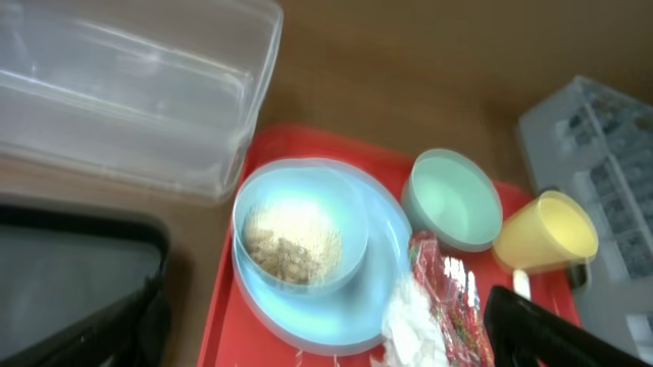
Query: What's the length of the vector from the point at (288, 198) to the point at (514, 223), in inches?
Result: 10.2
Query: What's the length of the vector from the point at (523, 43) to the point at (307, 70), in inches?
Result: 15.7
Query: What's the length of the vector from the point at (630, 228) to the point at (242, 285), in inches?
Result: 17.3
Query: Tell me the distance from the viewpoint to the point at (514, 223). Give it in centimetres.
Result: 37.6
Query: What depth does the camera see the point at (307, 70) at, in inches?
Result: 18.2
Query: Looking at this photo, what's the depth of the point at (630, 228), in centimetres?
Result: 38.3
